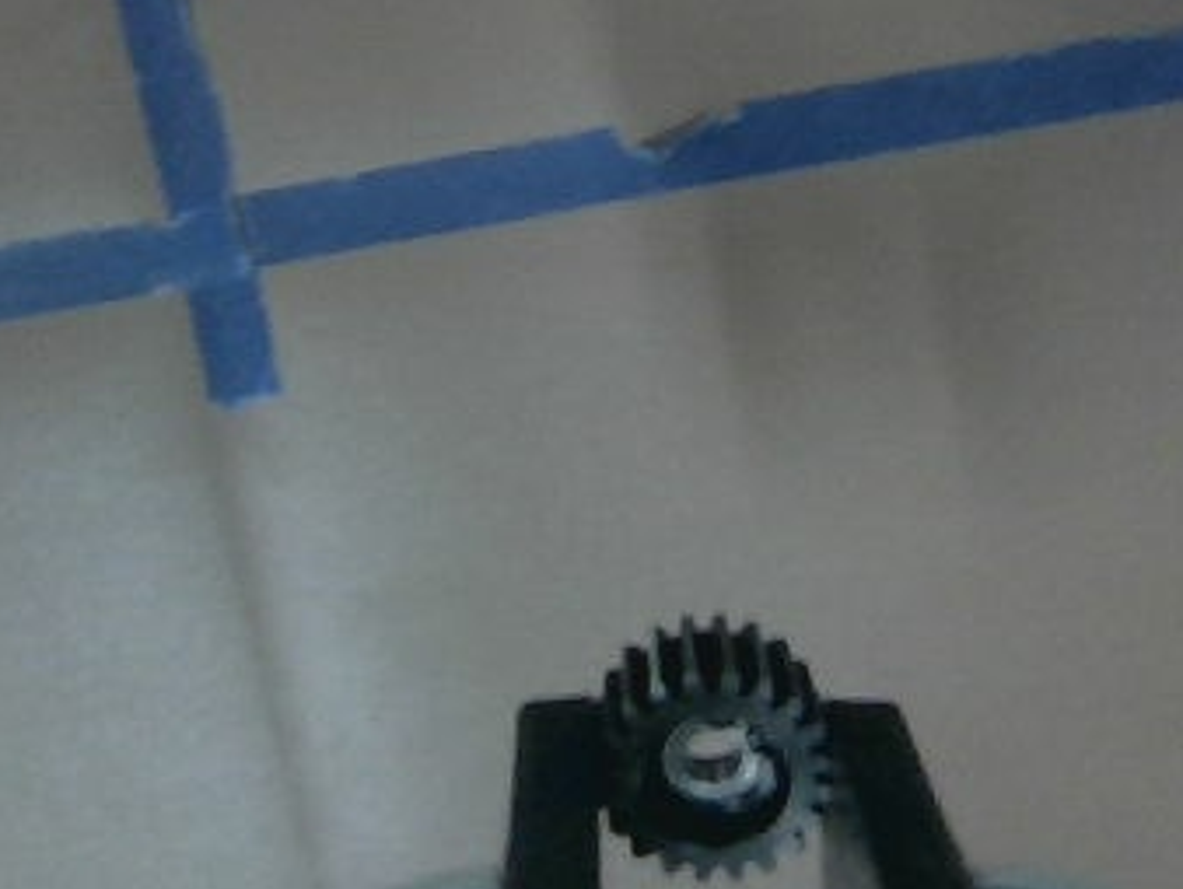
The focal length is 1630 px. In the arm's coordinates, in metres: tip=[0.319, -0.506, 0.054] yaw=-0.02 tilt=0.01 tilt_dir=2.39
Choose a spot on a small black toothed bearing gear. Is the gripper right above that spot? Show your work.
Small black toothed bearing gear: at (712, 754)
Going straight down, the gripper lands at: (707, 802)
Gap right in the image ≈ 0.000 m
Gap up in the image ≈ 0.010 m
Image right, in the arm's axes = (cos(yaw), sin(yaw)) = (cos(-0.02), sin(-0.02)) = (1.000, -0.020)
Image up, in the arm's axes = (-sin(yaw), cos(yaw)) = (0.020, 1.000)
Move = gap right × image right + gap up × image up = 0.000 × (1.000, -0.020) + 0.010 × (0.020, 1.000) = (0.000, 0.010) m
New position = tip + move = (0.319, -0.506) + (0.000, 0.010) = (0.319, -0.496) m
Length of the move = √(0.000² + 0.010²) = 0.010 m
Lined up (within 0.02 m)? 0.010 < 0.02, so yes
